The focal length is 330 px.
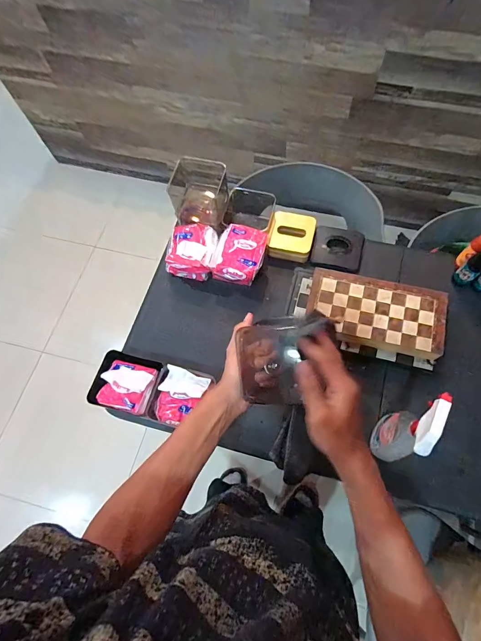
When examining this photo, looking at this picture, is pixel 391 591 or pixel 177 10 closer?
pixel 391 591

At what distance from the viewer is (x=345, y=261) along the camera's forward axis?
838mm

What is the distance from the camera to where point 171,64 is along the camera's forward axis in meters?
1.441

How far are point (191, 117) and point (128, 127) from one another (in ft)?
1.241

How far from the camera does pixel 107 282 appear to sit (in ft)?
5.870

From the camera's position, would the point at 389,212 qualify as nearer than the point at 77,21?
No

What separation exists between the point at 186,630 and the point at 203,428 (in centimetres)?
22.0

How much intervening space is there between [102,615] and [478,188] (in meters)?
1.766

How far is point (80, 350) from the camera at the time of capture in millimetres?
1687

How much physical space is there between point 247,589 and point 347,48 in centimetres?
152.1

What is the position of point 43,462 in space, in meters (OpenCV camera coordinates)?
(-0.888, 0.655, 1.530)

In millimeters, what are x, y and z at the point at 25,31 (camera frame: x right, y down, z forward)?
(-857, -1153, 1488)

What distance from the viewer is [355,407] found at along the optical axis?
356 millimetres

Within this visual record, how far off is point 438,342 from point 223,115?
131.1cm

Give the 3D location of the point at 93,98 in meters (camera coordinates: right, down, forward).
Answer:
(-0.675, -1.026, 1.685)

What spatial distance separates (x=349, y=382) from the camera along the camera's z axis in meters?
0.360

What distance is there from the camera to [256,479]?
130.1 cm

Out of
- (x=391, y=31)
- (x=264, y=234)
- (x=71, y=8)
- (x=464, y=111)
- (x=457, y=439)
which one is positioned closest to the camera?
(x=264, y=234)

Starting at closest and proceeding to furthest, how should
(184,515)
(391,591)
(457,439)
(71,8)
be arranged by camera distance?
(391,591) < (184,515) < (457,439) < (71,8)

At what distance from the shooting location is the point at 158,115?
1.674 m

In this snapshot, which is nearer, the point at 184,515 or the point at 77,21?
the point at 184,515

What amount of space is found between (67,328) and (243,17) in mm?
1431

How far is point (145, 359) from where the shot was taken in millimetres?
793
